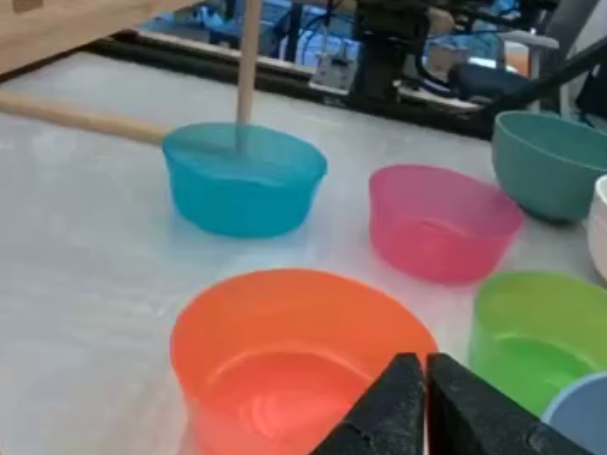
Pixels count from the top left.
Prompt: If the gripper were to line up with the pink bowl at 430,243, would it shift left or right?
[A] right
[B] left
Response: A

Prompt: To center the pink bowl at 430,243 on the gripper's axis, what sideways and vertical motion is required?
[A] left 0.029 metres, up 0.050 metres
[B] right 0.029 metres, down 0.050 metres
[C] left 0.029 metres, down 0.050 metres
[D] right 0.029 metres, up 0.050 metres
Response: B

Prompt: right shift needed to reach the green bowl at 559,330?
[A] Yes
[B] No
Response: A

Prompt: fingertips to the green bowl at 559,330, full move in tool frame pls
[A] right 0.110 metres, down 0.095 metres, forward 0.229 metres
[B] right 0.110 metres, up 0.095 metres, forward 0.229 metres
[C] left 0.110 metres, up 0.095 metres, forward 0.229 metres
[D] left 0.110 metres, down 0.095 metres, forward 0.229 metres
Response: A

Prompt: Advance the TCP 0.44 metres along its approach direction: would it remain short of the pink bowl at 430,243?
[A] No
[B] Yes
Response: A

